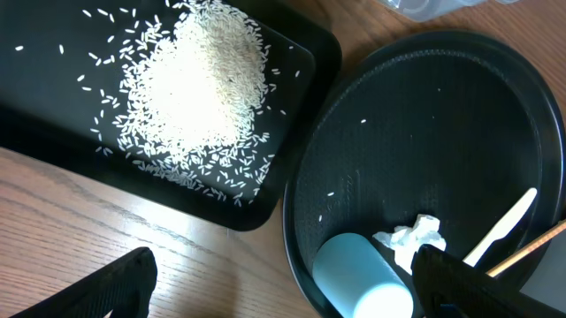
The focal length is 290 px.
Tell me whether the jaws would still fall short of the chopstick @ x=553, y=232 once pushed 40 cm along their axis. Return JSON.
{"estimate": false}
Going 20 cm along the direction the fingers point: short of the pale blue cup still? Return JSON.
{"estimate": false}
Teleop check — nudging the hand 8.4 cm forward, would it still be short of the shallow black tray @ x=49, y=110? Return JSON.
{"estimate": true}
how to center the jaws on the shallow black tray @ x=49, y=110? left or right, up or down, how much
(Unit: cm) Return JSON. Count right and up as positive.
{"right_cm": -19.3, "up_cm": 0.5}
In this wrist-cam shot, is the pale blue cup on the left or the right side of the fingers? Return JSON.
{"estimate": "right"}
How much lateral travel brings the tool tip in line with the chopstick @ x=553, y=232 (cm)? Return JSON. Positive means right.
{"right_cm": 33.5}
